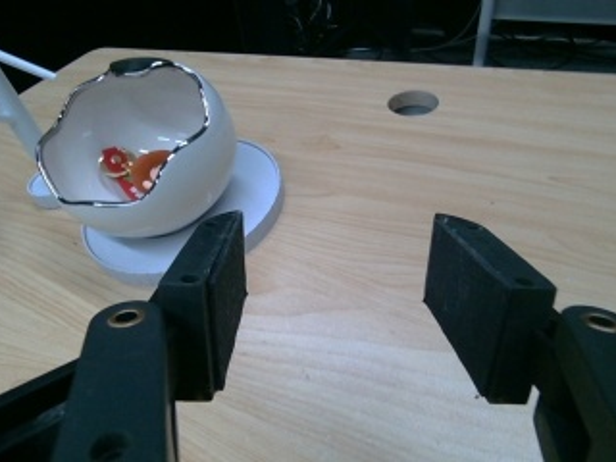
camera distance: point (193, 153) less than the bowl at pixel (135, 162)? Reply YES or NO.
YES
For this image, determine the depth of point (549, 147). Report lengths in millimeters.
About 343 millimetres from the camera.
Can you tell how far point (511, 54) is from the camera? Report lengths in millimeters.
Point (511, 54) sits about 1811 millimetres away.
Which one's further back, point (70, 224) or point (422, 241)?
Point (70, 224), I'd say.
